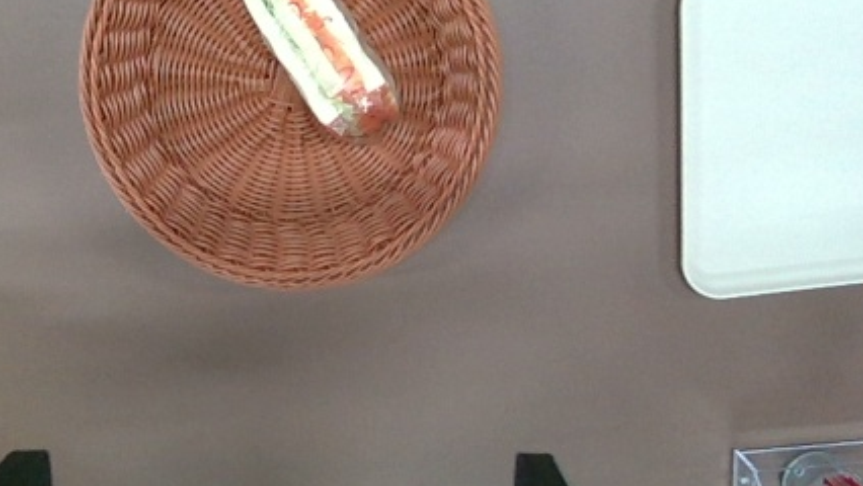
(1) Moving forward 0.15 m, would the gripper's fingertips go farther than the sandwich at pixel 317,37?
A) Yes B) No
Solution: B)
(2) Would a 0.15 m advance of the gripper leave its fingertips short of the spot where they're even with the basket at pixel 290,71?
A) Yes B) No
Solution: A)
